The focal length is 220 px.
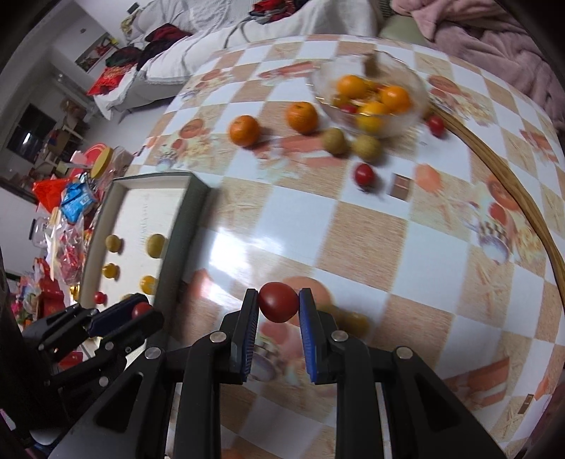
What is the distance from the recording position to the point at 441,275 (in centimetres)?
13.9

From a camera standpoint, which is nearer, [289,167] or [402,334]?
[402,334]

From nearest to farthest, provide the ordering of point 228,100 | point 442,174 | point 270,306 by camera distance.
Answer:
point 270,306
point 442,174
point 228,100

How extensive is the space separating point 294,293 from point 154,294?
14.5 cm

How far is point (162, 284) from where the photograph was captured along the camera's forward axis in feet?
0.626

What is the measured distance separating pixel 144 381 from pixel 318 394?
0.148m

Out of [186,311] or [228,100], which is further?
[228,100]

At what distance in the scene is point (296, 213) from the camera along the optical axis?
0.196 meters

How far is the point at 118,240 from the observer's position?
0.849 feet

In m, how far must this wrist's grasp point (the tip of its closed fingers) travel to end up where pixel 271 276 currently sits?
0.058

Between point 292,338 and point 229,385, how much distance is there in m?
0.082

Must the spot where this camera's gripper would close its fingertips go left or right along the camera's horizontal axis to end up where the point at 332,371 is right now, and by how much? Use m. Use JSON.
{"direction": "right", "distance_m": 0.019}

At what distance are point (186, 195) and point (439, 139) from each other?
27.7cm

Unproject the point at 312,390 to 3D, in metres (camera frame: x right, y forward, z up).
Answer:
(0.029, 0.148, -0.124)

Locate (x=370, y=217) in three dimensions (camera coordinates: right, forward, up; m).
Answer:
(0.080, 0.173, 0.020)

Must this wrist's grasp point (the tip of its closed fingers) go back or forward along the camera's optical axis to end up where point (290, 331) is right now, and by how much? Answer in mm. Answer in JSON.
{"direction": "forward", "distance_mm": 39}

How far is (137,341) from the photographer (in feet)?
0.364

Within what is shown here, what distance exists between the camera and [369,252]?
16.6 cm

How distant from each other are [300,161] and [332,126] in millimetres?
59

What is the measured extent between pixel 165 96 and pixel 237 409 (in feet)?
5.962

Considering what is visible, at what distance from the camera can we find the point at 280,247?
0.628 ft

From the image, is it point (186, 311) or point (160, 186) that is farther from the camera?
point (160, 186)

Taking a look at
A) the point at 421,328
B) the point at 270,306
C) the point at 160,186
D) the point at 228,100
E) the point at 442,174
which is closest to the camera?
the point at 270,306

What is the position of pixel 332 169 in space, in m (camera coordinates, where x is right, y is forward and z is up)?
(0.053, 0.196, 0.069)

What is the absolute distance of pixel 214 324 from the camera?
7.55 inches

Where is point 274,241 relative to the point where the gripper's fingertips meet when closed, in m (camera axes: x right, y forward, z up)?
(-0.003, 0.066, 0.036)

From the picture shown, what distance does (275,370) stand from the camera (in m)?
0.162
